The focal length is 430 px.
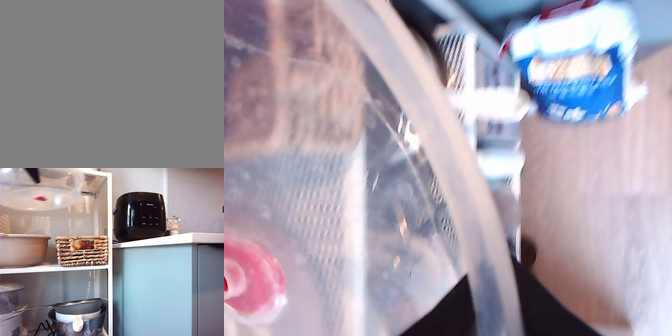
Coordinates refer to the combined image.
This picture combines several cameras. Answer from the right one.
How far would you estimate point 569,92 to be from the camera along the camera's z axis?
0.942 m

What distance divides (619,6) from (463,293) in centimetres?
76.6

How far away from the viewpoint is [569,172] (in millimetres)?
1078

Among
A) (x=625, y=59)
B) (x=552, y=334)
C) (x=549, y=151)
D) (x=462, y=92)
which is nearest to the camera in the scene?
(x=552, y=334)

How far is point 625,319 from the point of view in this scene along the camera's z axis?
1016 millimetres

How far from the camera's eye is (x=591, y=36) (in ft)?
2.599

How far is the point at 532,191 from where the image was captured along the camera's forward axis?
1.120m

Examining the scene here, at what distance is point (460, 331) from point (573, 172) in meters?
1.038

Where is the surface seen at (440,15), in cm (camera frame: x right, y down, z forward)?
(-1.1, -23.3, 67.0)

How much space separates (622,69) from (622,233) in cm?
40.8

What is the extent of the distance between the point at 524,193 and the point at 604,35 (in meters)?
0.473

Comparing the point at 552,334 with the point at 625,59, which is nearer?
the point at 552,334

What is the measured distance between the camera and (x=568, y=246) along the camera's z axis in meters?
1.081

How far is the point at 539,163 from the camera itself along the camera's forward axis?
1.111 m

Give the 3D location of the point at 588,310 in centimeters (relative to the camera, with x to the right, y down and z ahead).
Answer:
(35.6, 36.0, 105.8)

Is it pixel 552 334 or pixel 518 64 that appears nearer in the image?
pixel 552 334

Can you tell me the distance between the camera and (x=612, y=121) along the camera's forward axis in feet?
3.364
